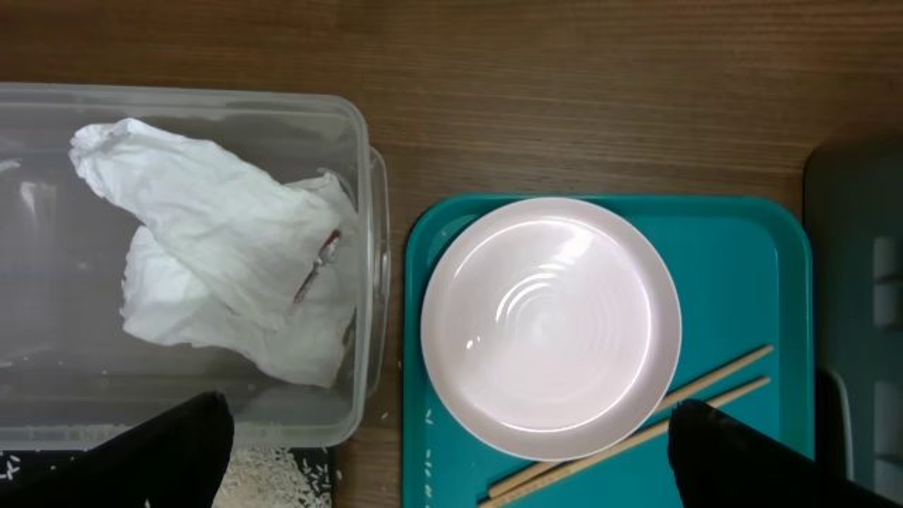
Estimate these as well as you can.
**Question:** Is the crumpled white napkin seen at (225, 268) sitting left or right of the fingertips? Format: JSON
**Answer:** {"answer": "left"}

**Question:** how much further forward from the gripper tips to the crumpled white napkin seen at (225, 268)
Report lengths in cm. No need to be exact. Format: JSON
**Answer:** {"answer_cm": 19}

